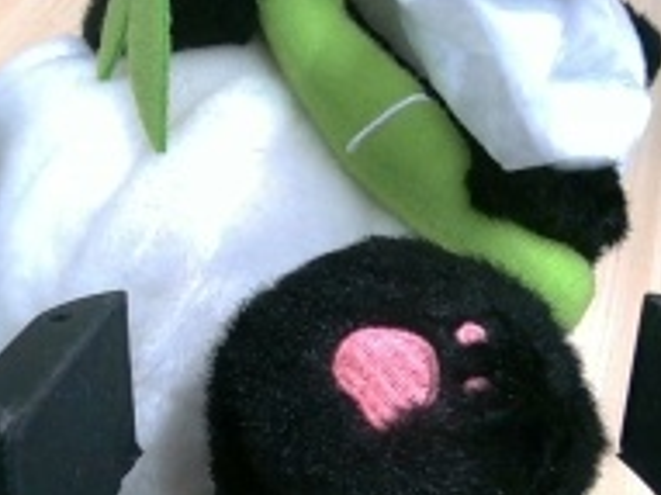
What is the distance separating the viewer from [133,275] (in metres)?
0.114

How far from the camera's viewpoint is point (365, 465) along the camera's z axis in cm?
8.0

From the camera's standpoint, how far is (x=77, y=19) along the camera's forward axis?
0.922 ft

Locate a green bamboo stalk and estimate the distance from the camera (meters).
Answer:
(361, 98), 0.123 meters

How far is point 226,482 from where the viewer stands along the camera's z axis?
0.090 metres

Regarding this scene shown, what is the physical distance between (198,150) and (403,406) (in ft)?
0.194

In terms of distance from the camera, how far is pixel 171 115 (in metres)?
0.125

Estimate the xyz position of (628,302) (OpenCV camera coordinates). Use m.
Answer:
(0.100, 0.019, 0.254)

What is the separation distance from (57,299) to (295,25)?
6.0 centimetres

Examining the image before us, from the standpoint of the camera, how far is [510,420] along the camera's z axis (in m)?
0.081

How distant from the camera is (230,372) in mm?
91

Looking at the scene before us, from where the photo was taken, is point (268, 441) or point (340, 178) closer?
point (268, 441)

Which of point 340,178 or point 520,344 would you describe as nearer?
point 520,344

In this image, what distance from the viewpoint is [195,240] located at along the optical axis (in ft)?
0.383

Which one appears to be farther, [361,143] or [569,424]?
[361,143]

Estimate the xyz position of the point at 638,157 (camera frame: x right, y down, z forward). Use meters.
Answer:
(0.119, -0.034, 0.294)

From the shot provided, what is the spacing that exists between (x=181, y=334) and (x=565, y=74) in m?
0.066

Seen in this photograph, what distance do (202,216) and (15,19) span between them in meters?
0.200
